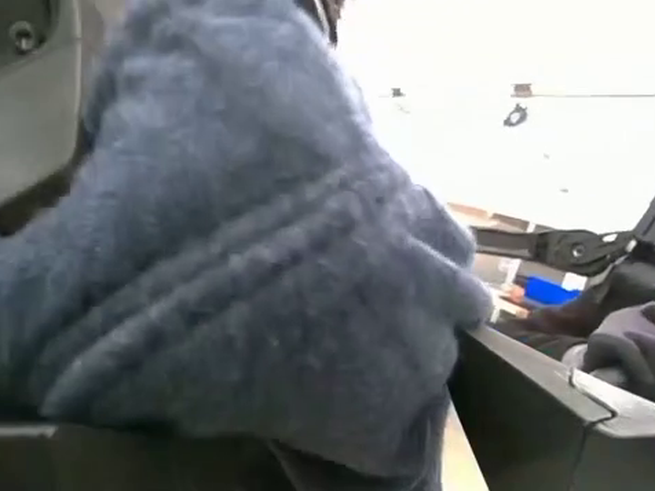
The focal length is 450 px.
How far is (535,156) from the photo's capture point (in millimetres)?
3901

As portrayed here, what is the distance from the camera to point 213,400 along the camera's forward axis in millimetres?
60

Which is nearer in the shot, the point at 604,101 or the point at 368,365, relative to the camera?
the point at 368,365

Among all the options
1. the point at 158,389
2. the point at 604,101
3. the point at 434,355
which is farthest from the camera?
the point at 604,101

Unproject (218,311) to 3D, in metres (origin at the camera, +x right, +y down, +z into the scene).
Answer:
(-0.014, 0.009, 0.058)

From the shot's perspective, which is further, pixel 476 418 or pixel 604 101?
pixel 604 101

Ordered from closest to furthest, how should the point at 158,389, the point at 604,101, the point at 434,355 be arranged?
the point at 158,389 < the point at 434,355 < the point at 604,101

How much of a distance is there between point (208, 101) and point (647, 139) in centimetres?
435.0

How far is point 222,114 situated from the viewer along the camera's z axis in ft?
0.21

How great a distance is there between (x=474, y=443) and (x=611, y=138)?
4.29 meters

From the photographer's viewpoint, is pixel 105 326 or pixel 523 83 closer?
pixel 105 326

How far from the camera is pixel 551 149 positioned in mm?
3847

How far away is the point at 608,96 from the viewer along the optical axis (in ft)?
11.87

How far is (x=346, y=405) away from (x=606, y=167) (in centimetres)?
429.9

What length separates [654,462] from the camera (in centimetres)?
5.0

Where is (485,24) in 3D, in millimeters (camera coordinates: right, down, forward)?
(1257, -1776, 3635)

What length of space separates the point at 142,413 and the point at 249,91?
0.156 ft

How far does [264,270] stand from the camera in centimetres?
6.0

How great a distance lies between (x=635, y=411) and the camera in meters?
0.06

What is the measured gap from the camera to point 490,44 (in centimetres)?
371.0

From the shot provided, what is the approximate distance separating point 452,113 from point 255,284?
14.242 ft

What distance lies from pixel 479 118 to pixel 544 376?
4.30 meters

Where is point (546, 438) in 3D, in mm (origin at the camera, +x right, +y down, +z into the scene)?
(33, 29, 68)
